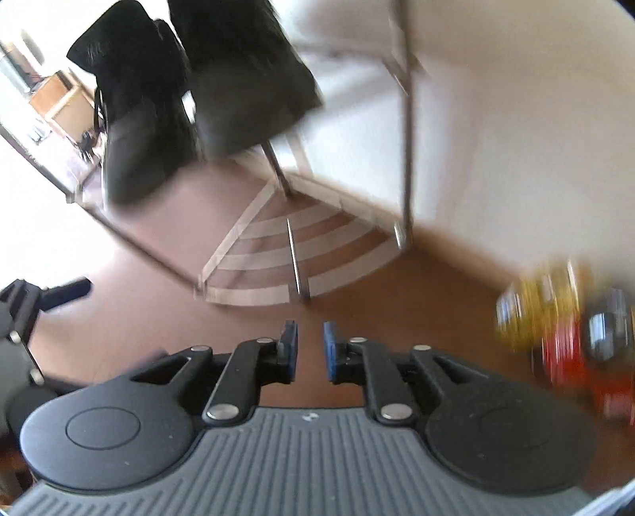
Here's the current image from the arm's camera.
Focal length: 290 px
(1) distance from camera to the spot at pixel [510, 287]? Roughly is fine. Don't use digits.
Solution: twenty-one inches
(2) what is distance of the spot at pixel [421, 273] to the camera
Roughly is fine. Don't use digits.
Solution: twenty-four inches
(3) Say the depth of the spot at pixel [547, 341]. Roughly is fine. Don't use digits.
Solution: sixteen inches
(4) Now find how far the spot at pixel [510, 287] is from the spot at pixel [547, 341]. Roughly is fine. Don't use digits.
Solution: six inches
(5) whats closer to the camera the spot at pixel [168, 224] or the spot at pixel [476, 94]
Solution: the spot at pixel [476, 94]
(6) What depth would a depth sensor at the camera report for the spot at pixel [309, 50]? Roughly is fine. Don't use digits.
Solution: thirteen inches
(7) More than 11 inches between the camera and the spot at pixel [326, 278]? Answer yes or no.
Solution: yes
